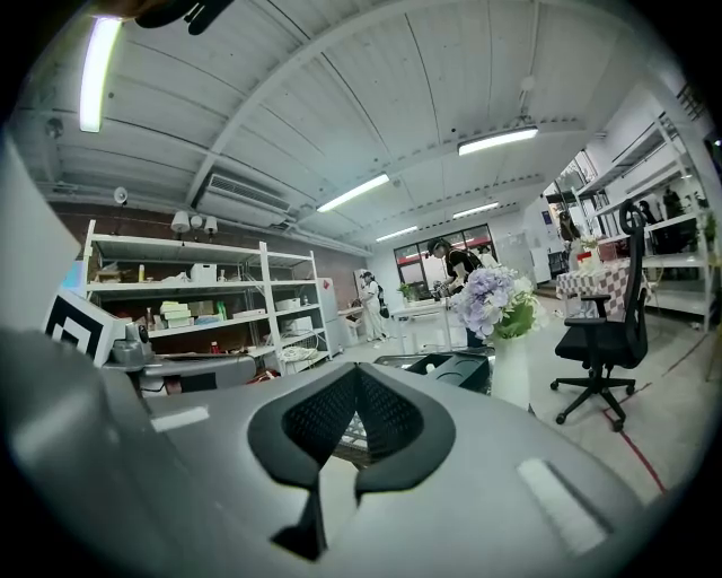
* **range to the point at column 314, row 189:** 2.67 m
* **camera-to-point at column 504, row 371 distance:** 0.27 m
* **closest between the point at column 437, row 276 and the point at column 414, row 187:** the point at column 414, row 187
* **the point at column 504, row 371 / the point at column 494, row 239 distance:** 6.11 m
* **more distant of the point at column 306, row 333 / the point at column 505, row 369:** the point at column 306, row 333
